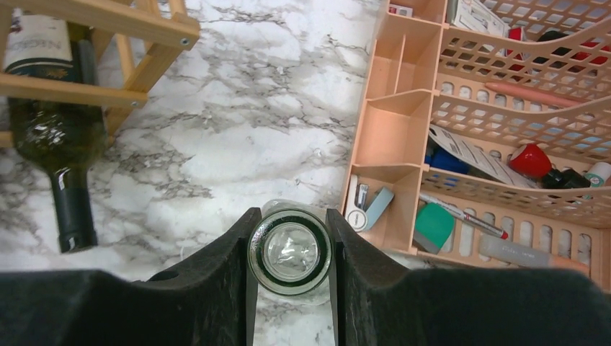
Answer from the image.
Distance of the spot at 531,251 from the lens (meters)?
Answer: 0.357 m
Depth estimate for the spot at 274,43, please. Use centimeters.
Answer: 42.1 cm
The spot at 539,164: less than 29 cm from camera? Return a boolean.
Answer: false
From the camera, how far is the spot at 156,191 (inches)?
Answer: 14.8 in
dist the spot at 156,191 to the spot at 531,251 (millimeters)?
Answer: 445 mm
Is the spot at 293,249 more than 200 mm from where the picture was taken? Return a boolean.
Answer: false
